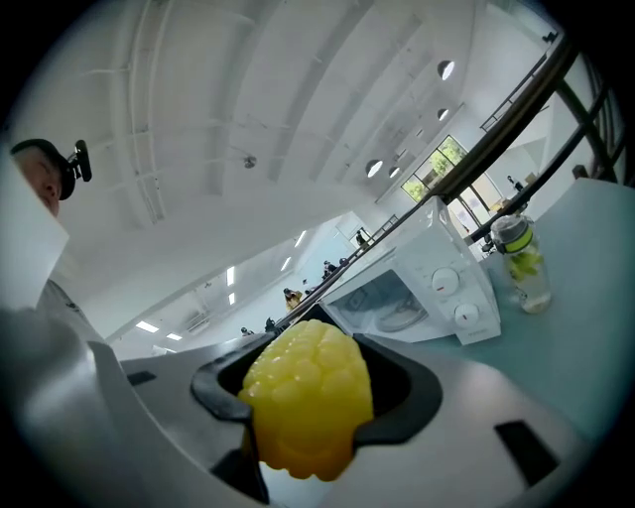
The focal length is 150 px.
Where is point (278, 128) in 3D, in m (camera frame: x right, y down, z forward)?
(-0.723, -2.409, 2.263)

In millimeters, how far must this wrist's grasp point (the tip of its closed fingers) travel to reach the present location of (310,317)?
376

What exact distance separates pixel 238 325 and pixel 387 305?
565.5 centimetres

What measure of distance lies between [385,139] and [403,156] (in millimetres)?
1179

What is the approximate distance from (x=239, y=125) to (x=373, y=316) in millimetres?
2885

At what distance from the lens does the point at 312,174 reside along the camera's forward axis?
3789mm

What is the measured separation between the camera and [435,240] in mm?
164

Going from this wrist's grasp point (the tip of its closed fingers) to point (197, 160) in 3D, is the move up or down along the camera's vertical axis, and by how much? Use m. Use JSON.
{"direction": "up", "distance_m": 1.512}

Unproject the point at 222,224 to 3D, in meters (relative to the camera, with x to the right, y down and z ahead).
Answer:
(-1.532, -0.524, 2.185)

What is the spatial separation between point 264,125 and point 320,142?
1.489m

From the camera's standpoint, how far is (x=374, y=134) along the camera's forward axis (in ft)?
11.032

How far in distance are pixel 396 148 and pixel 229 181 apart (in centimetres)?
530.7

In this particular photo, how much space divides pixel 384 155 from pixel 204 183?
17.065 feet

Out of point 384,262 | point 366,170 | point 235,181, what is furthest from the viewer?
point 366,170

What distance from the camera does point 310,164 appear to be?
11.311ft

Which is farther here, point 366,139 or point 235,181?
point 366,139

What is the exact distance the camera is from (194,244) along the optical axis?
1.832 m

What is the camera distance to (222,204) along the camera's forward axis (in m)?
2.338

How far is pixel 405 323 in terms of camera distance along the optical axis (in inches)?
13.32

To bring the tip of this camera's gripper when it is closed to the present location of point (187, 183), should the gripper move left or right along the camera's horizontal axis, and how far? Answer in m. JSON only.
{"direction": "left", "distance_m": 2.034}

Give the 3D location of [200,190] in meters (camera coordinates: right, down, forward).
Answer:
(-2.012, -1.146, 2.102)

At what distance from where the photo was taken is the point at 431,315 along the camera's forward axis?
0.239 meters

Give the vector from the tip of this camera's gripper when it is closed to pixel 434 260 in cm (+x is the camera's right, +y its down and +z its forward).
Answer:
(16.9, -4.8, 7.1)

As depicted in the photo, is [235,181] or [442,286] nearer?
[442,286]

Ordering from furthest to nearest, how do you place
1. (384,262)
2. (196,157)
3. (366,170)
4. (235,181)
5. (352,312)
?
1. (366,170)
2. (235,181)
3. (196,157)
4. (352,312)
5. (384,262)

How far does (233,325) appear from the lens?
4681mm

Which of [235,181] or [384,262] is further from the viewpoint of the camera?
[235,181]
